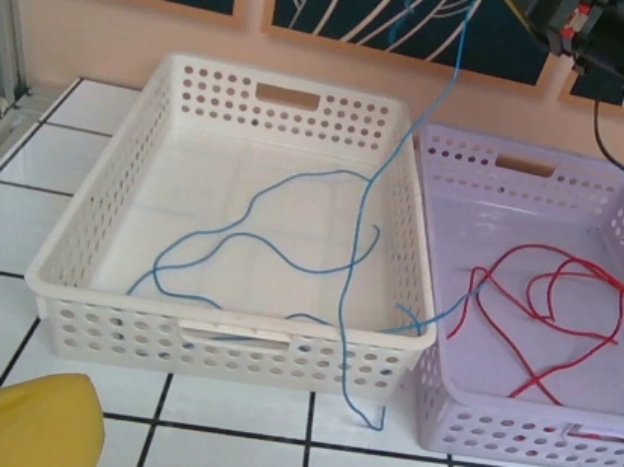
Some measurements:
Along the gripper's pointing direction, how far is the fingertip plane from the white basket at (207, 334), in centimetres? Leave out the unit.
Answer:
23.5
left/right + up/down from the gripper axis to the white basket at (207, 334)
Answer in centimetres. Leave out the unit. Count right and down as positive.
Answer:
[-11.9, 18.5]
